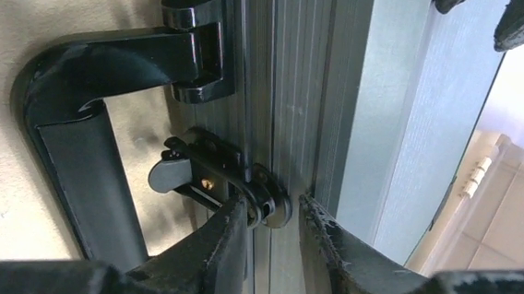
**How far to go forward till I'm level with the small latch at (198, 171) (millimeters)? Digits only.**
25

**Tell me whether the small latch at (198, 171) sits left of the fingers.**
yes

